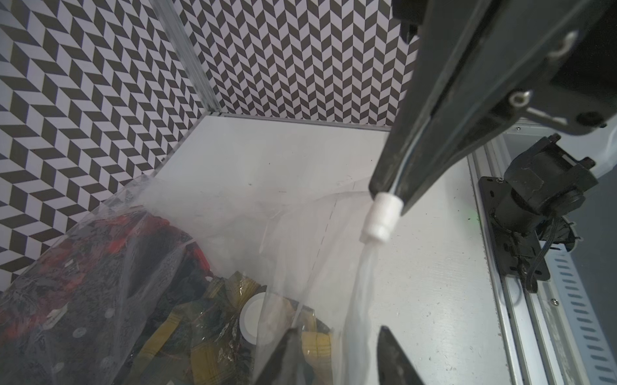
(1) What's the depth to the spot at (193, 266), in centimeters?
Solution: 35.5cm
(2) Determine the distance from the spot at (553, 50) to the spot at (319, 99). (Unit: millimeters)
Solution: 579mm
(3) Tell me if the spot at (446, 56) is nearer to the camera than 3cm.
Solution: no
